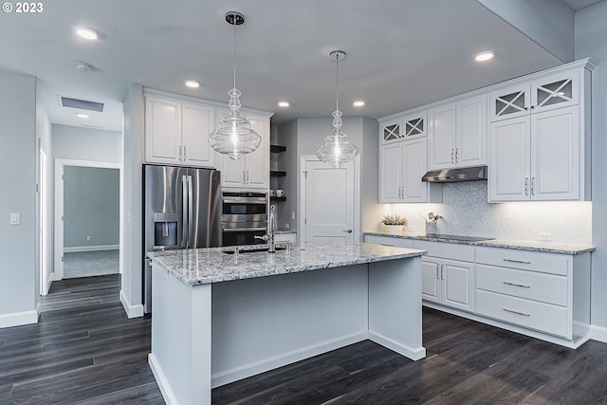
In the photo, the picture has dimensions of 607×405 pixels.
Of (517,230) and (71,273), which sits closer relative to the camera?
(517,230)

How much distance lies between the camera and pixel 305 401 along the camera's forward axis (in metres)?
2.21

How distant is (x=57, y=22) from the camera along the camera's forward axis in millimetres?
2521

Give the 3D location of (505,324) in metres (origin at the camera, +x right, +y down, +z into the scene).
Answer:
(2.08, 1.26, 3.49)

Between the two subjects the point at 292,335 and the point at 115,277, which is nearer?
the point at 292,335

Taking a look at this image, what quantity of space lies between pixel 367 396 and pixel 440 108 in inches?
141

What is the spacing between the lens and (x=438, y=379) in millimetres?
2477

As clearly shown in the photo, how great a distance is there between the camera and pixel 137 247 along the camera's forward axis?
12.9 feet

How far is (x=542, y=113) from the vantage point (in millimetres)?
3408

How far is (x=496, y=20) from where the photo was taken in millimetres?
2480

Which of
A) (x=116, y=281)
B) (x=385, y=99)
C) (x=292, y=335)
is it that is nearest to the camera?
(x=292, y=335)

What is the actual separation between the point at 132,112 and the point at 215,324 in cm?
278

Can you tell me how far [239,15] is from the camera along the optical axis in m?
2.41

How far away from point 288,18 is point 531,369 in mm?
3239

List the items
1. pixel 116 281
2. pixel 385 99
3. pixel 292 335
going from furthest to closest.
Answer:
pixel 116 281
pixel 385 99
pixel 292 335

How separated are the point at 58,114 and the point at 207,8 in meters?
4.20

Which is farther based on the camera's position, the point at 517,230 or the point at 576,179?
the point at 517,230

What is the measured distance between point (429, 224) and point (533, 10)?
2.78 metres

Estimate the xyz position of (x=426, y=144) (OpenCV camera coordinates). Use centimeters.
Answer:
(167, -78, 459)

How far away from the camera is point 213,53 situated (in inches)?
119

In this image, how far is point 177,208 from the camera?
4.04 m

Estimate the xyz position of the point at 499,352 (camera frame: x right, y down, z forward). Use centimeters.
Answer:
(170, 130, 294)

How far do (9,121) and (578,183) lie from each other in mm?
5755
